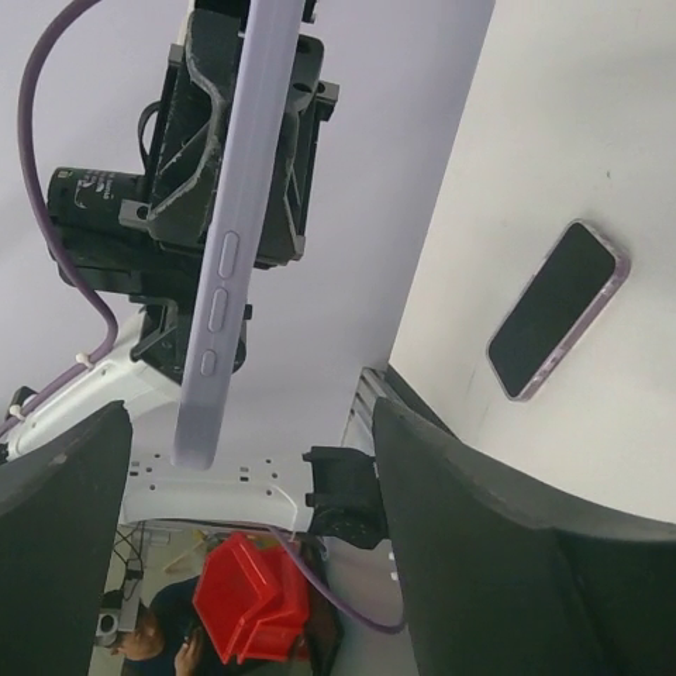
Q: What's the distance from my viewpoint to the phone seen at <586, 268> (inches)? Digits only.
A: 16.3
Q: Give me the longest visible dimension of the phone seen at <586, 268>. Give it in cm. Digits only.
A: 14.9
